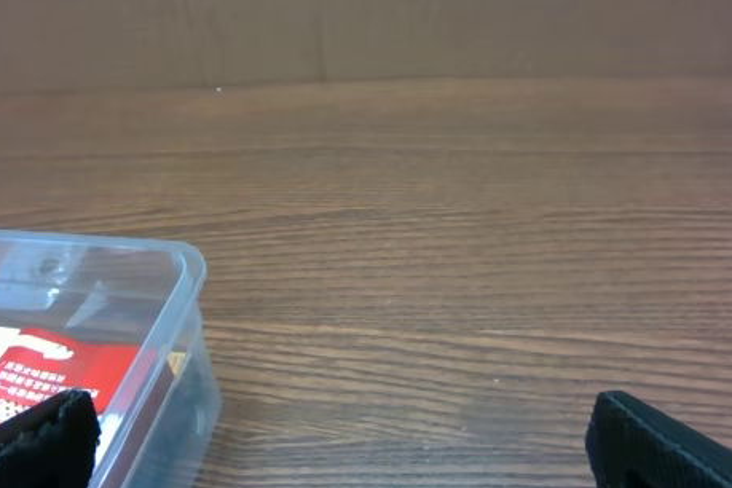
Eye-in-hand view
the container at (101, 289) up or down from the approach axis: down
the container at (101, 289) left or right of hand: left
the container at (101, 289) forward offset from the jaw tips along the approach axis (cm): 15
